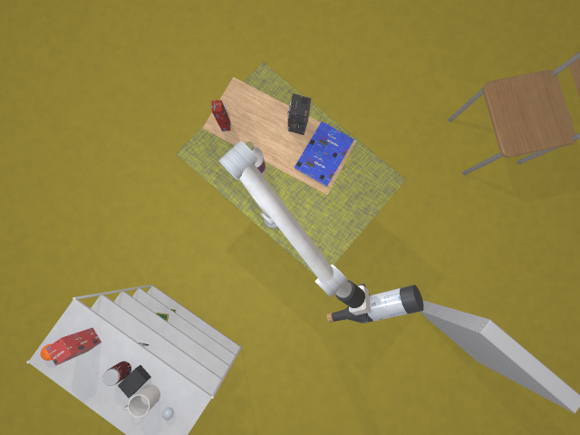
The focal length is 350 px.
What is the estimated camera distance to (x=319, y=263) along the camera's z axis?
0.883 metres

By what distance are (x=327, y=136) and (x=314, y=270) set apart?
30.70 inches

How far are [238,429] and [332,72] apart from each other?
240.4 centimetres

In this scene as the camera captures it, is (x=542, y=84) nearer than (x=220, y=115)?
No

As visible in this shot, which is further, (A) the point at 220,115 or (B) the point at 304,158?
(B) the point at 304,158

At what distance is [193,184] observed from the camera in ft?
7.638

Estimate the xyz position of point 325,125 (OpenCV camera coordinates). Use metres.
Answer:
(0.154, -0.397, 1.505)

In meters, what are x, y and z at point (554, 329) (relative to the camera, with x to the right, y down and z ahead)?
(1.672, 0.709, 2.208)

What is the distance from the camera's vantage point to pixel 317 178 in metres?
1.475

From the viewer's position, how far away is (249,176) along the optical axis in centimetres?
77.7

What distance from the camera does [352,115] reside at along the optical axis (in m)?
2.388

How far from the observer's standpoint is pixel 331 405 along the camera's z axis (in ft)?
7.057

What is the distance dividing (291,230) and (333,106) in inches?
69.82

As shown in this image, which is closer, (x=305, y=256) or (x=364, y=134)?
(x=305, y=256)

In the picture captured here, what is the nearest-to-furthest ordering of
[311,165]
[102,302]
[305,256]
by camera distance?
[305,256] → [311,165] → [102,302]

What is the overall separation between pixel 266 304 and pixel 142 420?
0.994 metres

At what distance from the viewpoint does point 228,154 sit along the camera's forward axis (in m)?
0.761

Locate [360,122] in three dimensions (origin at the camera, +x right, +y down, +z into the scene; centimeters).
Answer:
(48.0, -64.7, 238.2)

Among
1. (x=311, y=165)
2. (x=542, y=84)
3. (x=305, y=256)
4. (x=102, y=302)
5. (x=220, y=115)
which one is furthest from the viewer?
(x=542, y=84)

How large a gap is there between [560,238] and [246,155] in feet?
7.949

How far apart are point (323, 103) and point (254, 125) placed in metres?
1.027

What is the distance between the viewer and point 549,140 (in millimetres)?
1888

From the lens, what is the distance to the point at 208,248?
89.51 inches
